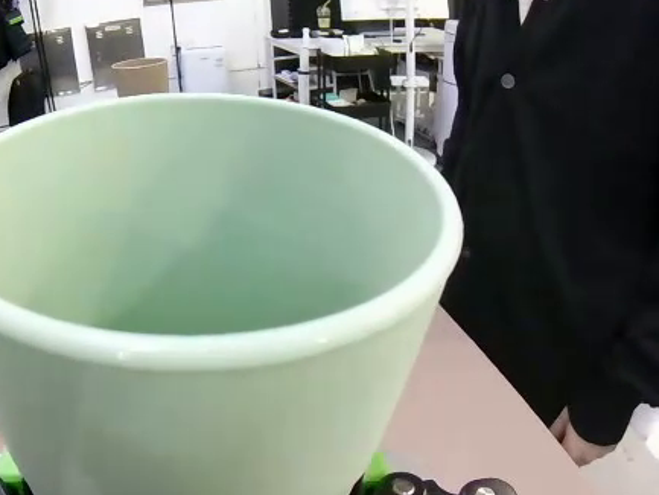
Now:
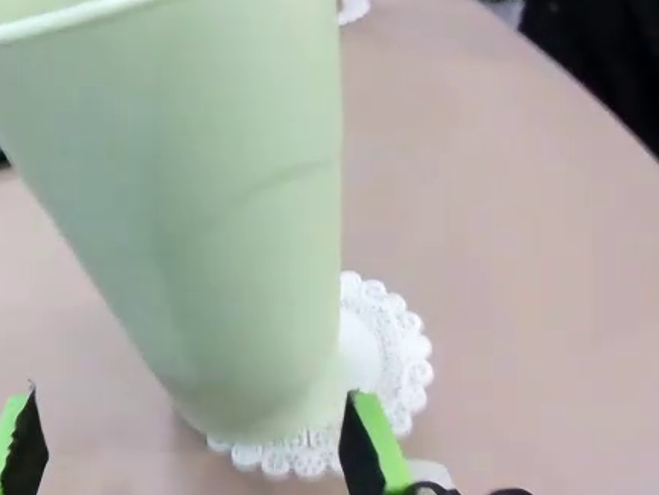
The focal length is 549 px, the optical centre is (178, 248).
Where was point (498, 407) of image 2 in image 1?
out of view
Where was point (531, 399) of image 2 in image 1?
out of view
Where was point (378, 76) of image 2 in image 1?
hidden
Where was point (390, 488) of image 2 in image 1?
on the gripper
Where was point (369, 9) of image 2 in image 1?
hidden
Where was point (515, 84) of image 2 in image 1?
[436, 372]
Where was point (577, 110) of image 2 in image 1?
[491, 397]
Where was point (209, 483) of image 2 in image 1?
out of view
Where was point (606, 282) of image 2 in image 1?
out of view
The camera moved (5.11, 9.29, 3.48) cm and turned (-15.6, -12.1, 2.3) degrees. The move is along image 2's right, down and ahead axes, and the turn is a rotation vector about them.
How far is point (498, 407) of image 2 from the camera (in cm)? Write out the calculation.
Same point in image 1: out of view, so can't triangulate
Depth ≈ 16.5 cm
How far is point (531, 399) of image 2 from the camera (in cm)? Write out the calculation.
Same point in image 1: out of view, so can't triangulate
Depth ≈ 16.2 cm
